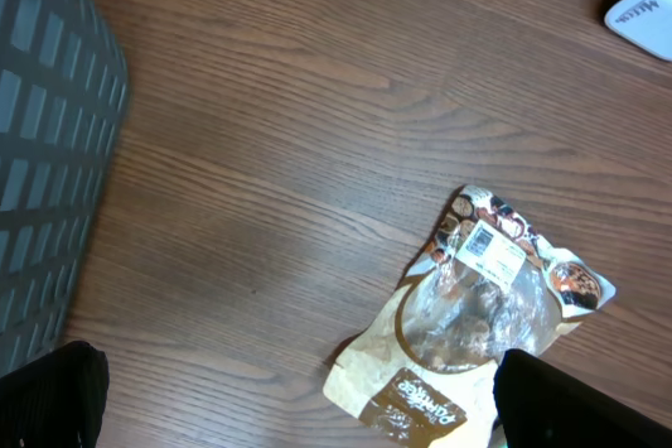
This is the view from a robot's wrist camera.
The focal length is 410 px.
Q: Which direction, left or right, aligns the end effector with the dark grid-walled basket located at (x=11, y=76)?
A: left
Q: Tell me if the white label located at (x=491, y=254) is further right than the fingers. Yes or no?
A: yes
Q: Looking at this frame, how far are the fingertips from the tan snack pouch located at (x=496, y=292)?
A: ~302 mm
